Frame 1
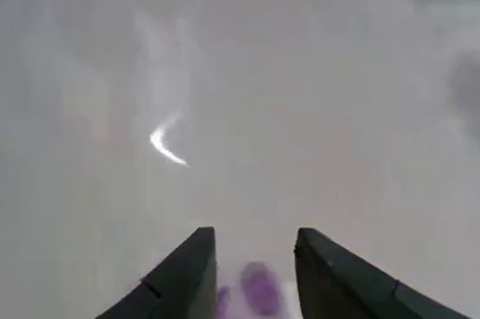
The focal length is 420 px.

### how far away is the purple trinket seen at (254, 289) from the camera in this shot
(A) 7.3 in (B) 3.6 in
(A) 7.3 in

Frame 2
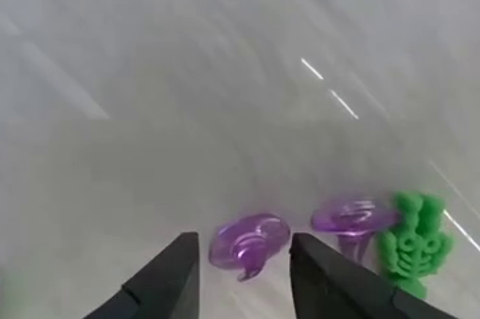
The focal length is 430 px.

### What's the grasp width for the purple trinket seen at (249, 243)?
0.6 in

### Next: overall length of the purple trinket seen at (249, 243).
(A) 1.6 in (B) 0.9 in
(B) 0.9 in

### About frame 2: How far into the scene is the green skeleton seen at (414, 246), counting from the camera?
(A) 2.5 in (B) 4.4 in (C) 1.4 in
(B) 4.4 in

